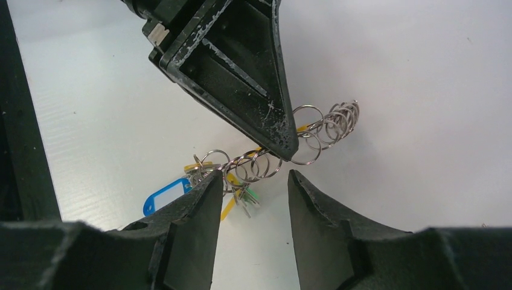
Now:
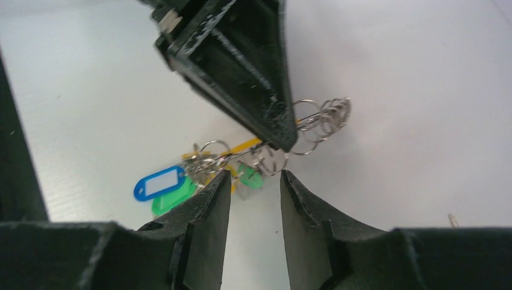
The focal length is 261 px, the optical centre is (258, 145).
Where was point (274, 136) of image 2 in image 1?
[272, 145]
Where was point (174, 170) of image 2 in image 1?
[180, 183]
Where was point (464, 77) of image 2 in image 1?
[494, 74]
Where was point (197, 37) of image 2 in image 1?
[188, 48]
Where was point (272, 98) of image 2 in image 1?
[269, 105]
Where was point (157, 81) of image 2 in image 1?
[167, 93]
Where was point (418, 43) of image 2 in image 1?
[439, 40]
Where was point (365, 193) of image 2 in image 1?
[383, 202]
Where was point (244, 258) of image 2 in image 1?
[252, 271]
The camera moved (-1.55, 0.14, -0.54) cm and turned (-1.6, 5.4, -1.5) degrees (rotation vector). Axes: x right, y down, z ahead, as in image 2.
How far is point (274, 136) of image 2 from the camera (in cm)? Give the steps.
Same point in image 1: (272, 145)
Lens distortion: small
With the camera's turn undone = (272, 145) rotated by (1.6, -5.4, 1.5) degrees = (247, 138)
Shift in x = 247 - 274 = -27 px
Pixels from centre = 247 - 258 = -11 px
Depth = (focal length · move right - pixels from centre · move ahead) / shift = (261 · (-1.55) - (-11) · (-0.54)) / (-27) = (-404.55 - 5.94) / (-27) = -410.49 / (-27) = 15.2 cm
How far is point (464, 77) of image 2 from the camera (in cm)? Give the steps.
Same point in image 1: (494, 74)
Lens distortion: small
With the camera's turn undone = (494, 74) rotated by (1.6, -5.4, 1.5) degrees = (456, 77)
Shift in x = 456 - 464 = -8 px, too small to triangulate
Depth by eye ≈ 36.9 cm
